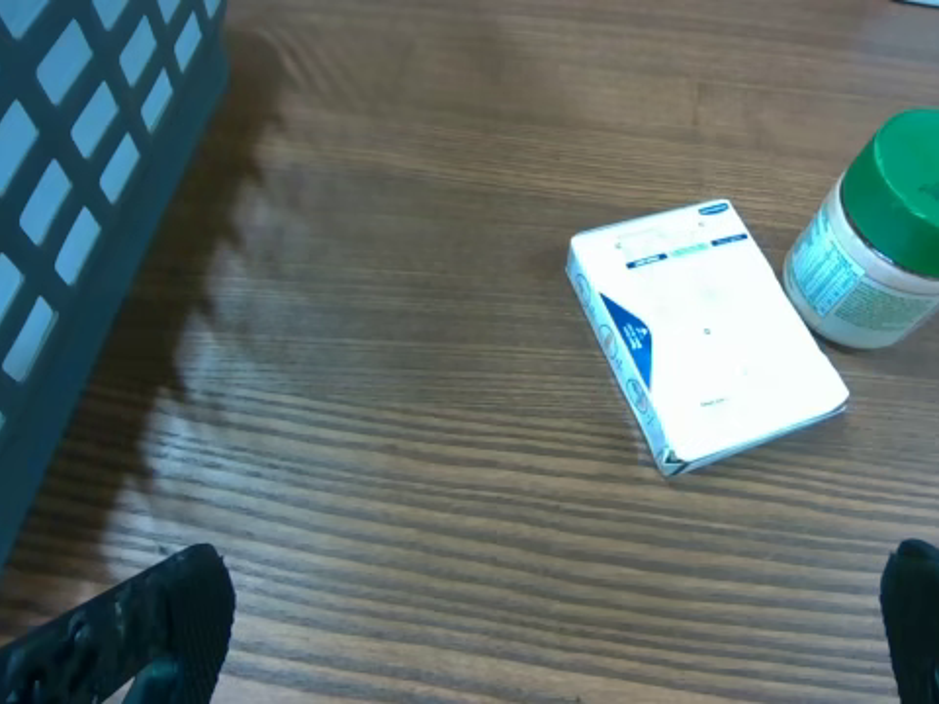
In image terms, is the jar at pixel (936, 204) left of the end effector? No
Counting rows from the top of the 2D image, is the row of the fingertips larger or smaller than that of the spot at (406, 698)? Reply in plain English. The row number is smaller for the fingertips.
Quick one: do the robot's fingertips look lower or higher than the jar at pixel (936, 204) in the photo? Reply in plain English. In the photo, the robot's fingertips appear lower than the jar at pixel (936, 204).
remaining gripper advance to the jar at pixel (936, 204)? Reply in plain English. Along where the gripper points, the separation between its tips and the jar at pixel (936, 204) is 15.1 cm.
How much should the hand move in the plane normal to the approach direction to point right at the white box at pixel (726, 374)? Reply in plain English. To center the white box at pixel (726, 374) on the tool axis, the gripper moves 6.5 cm to the right and 4.5 cm down.
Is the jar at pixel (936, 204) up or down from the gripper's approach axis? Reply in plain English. To aim directly at the jar at pixel (936, 204), the end effector must shift, in its own frame, up.
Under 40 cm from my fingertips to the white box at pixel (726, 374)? Yes
